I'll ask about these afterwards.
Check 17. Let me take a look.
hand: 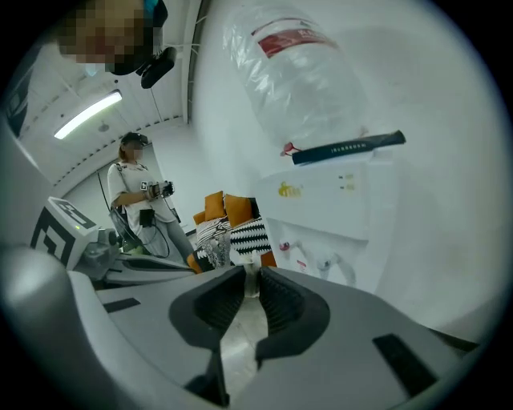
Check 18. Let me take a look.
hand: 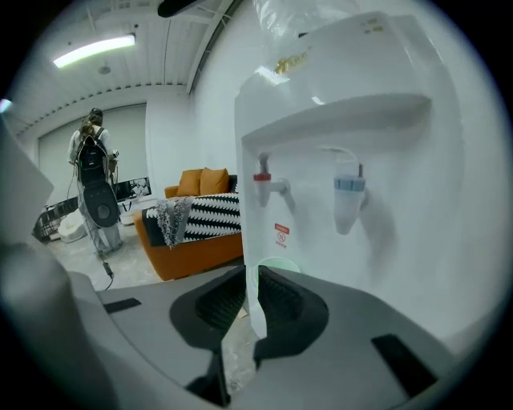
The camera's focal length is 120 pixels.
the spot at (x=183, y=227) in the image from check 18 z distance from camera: 0.5 metres
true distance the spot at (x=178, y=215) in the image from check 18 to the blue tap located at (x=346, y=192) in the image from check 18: 0.6 metres
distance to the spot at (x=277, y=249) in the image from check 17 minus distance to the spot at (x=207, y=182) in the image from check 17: -2.2 metres
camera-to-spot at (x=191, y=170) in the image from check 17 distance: 2.4 metres
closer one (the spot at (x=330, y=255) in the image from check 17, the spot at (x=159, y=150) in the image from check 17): the spot at (x=330, y=255) in the image from check 17
